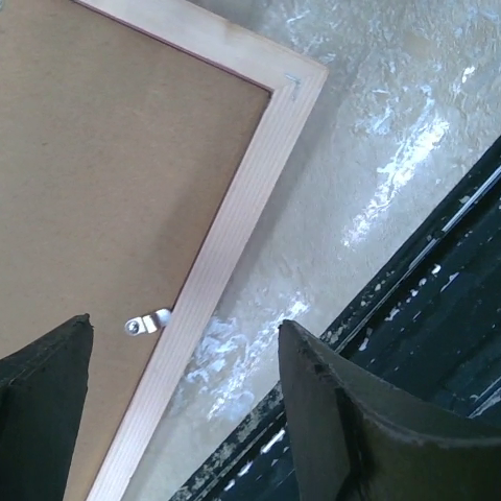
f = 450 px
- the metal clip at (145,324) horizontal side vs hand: Left
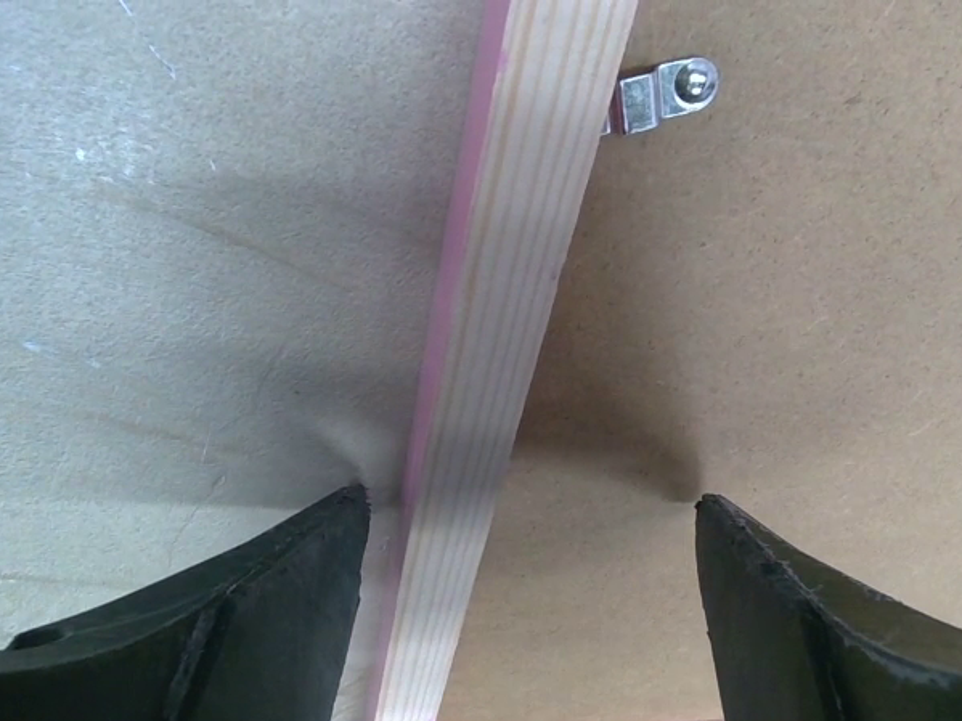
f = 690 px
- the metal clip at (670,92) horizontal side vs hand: Right
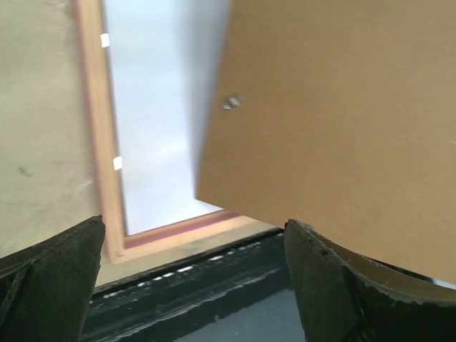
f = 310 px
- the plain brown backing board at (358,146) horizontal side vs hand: Right
